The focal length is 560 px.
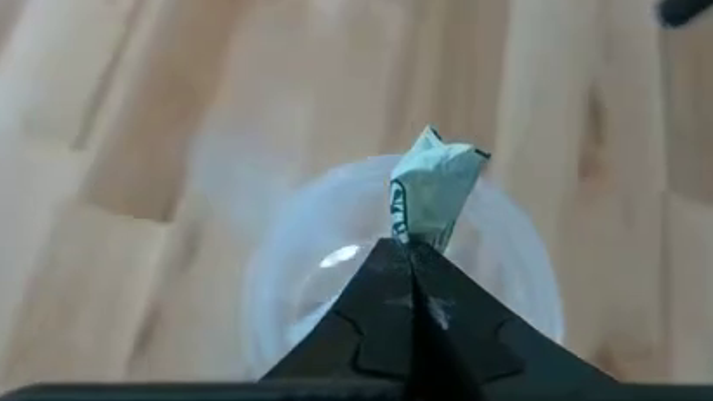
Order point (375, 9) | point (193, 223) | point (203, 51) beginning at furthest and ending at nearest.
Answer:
point (375, 9)
point (203, 51)
point (193, 223)

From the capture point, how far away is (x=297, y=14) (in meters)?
0.271

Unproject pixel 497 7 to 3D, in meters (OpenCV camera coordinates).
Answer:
(0.075, -0.103, 0.294)

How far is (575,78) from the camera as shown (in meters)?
0.289

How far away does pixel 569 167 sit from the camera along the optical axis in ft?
0.897

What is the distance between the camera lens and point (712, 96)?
0.302 m

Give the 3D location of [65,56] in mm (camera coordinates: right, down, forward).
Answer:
(-129, -64, 244)

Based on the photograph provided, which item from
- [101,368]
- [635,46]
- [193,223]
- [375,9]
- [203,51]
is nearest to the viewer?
[101,368]

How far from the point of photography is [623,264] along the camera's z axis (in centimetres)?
26.3

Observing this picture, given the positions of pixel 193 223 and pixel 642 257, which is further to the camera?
pixel 642 257

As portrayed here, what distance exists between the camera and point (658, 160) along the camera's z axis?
284 millimetres

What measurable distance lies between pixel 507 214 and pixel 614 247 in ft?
0.180

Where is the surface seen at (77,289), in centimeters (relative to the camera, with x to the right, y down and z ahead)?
(-10.8, 3.4, 21.9)

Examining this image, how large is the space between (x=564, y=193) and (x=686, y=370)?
3.73 inches

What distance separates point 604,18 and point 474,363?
0.970ft

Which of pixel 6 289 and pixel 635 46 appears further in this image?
pixel 635 46

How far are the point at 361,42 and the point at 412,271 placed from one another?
201 millimetres

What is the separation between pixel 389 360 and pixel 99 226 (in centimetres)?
19.5

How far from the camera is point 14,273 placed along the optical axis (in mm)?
217

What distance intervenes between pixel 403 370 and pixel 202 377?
175mm

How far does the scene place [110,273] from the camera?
223 mm

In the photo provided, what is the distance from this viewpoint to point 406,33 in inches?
10.99
